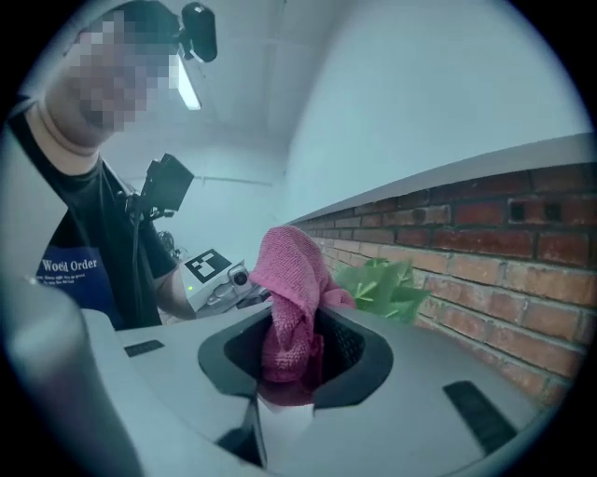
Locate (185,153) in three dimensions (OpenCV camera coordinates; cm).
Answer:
(-220.4, -163.5, 210.2)

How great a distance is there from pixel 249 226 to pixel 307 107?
6.517ft

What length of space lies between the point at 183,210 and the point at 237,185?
1143 millimetres

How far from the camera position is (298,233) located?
10.5cm

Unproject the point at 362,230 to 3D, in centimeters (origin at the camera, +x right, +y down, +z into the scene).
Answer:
(29.1, -2.3, 58.9)

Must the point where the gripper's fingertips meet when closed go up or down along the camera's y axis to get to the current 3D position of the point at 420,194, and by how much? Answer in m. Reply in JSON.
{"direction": "up", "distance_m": 0.174}

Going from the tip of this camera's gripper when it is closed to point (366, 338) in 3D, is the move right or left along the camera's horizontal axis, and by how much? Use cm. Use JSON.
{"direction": "right", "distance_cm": 4.2}

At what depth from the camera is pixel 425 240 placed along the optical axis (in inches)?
11.96

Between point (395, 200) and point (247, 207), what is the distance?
93.51 inches

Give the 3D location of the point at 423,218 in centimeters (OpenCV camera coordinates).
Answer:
(35.4, -4.8, 31.1)

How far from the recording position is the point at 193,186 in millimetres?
2202

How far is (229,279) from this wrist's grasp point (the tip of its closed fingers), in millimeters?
117

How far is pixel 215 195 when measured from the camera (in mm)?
2293

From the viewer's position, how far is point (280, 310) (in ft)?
0.27

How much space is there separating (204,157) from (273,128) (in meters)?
1.42

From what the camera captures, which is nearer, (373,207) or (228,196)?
(373,207)

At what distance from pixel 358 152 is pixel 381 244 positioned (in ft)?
1.10

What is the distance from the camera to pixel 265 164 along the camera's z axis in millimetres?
2413

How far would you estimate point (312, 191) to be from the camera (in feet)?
2.88

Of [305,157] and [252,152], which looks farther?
[252,152]

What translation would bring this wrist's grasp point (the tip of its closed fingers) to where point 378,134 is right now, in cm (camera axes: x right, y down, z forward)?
(23.5, -33.7, 20.4)

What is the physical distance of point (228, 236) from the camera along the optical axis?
7.768ft

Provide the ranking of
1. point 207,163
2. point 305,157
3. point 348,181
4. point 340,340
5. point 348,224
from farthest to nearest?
point 207,163, point 305,157, point 348,224, point 348,181, point 340,340

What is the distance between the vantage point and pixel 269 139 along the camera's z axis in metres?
2.38

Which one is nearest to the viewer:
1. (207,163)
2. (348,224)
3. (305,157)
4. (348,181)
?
(348,181)

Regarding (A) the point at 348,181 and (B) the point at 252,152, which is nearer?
(A) the point at 348,181

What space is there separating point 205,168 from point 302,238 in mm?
2998
